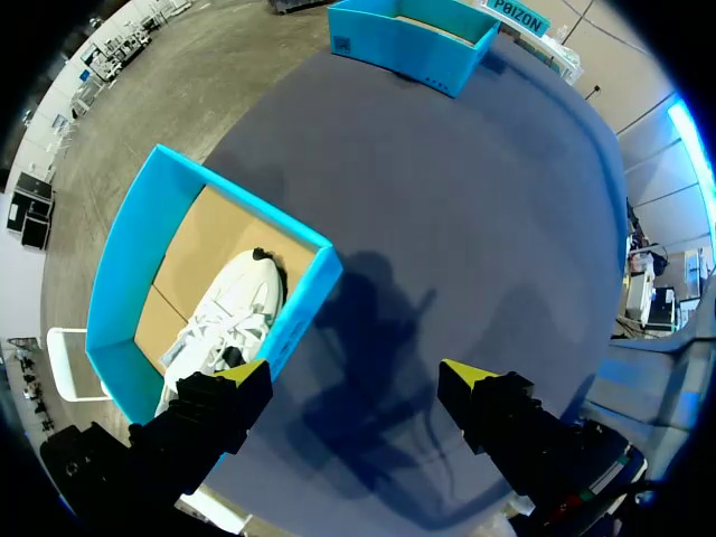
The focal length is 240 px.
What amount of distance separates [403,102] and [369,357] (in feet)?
1.457

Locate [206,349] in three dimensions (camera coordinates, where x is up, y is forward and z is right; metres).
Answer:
(-0.086, 0.222, -0.171)

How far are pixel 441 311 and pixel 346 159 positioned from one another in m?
0.271

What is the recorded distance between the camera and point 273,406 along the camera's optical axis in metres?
0.308

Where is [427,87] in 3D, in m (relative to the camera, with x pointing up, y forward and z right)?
(0.380, 0.356, 0.147)

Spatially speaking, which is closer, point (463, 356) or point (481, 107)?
point (463, 356)

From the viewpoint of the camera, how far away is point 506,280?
323mm

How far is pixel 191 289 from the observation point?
319mm

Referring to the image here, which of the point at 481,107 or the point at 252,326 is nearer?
the point at 252,326

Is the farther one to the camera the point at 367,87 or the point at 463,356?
the point at 367,87

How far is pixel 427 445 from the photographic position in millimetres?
301

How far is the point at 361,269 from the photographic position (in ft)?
1.068

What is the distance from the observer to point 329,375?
0.313 meters

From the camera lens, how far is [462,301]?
0.321 metres

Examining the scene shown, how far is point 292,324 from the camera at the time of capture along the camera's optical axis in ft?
0.692

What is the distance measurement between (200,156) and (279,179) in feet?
4.562

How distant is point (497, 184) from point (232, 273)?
431 mm

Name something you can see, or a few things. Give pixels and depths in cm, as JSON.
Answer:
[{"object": "white shoe", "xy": [229, 319], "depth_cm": 23.7}]
